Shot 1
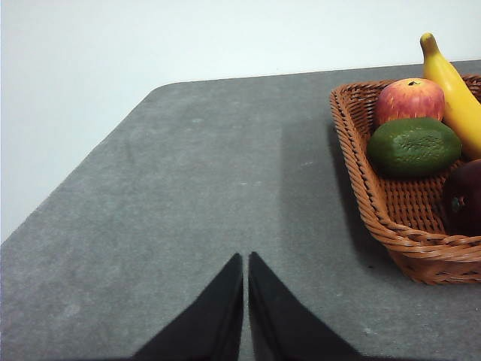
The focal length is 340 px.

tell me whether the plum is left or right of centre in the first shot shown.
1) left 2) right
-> 2
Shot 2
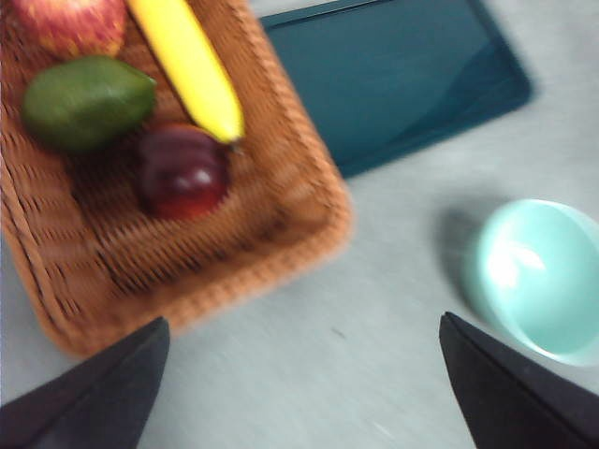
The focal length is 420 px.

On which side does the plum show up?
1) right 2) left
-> 2
